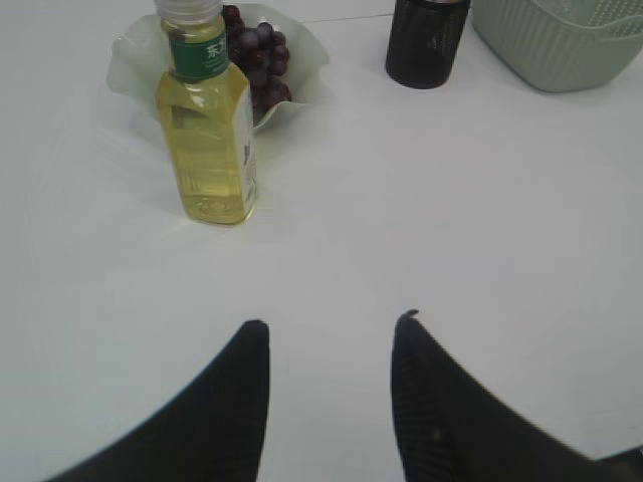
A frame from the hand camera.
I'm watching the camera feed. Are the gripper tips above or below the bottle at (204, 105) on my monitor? Below
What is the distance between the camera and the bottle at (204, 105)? 13.6 inches
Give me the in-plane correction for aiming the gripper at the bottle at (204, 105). Left 3.4 inches and up 1.0 inches
